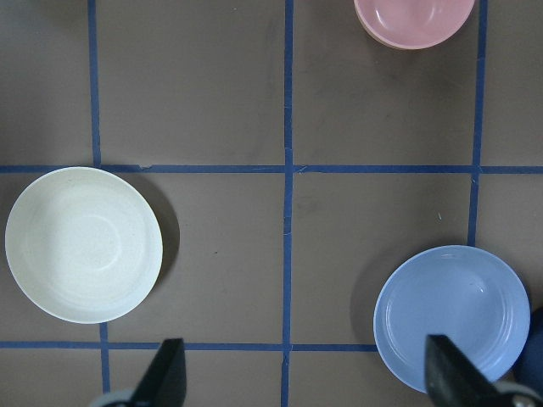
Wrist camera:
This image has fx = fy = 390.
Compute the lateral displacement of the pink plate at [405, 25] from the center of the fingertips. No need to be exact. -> 15 cm to the right.
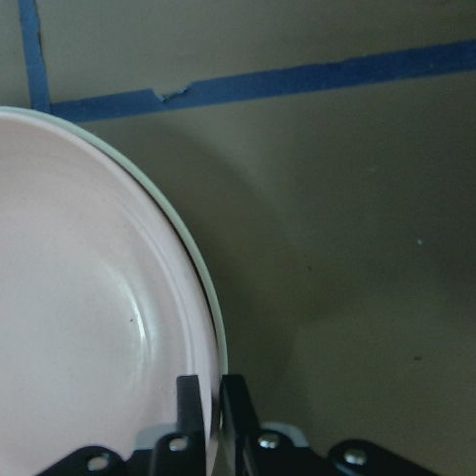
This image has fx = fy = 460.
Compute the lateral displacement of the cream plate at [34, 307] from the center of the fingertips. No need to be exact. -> 8 cm to the left.
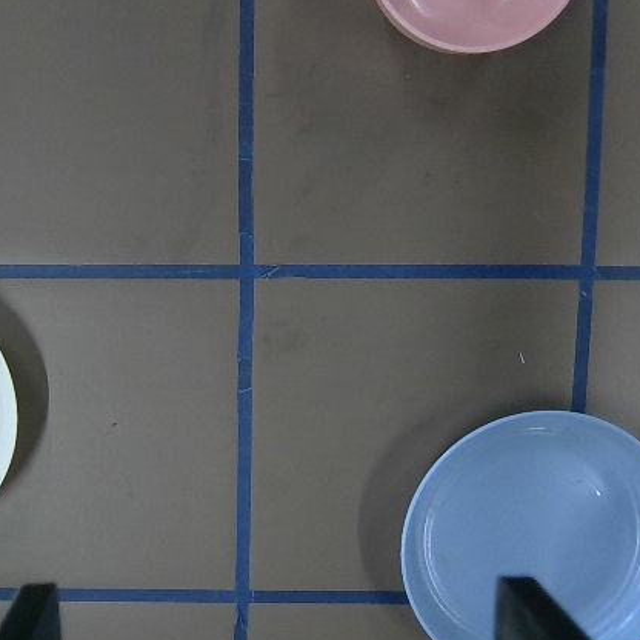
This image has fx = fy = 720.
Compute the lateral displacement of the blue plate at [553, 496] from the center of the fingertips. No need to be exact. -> 23 cm to the right.
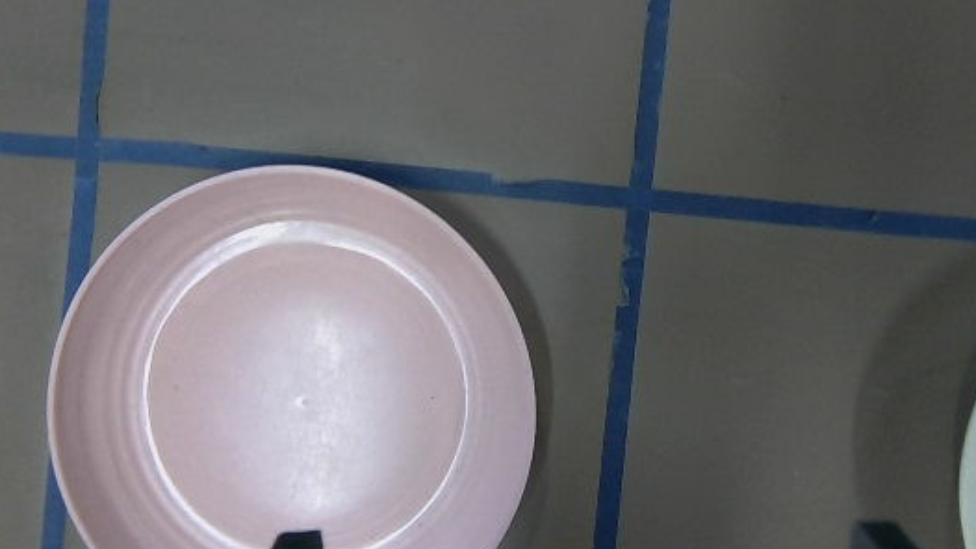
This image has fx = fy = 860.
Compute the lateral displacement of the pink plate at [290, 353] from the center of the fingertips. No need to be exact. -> 11 cm to the left.
